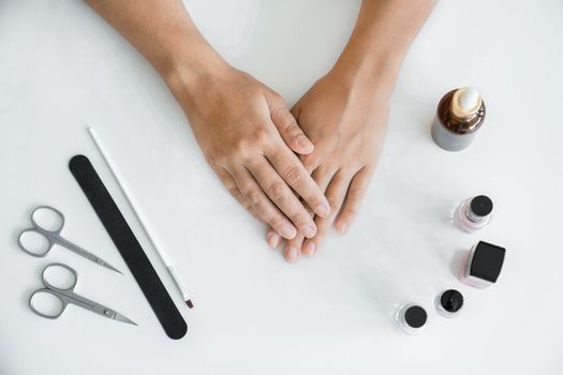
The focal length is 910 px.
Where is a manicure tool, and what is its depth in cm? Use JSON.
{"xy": [129, 245], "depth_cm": 76.9}
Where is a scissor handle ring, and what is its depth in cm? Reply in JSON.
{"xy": [53, 294], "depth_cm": 76.4}
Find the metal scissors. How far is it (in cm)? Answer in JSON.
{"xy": [65, 295], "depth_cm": 76.1}
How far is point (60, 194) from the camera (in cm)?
78.2
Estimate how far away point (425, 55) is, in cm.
79.0
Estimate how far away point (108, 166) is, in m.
0.786
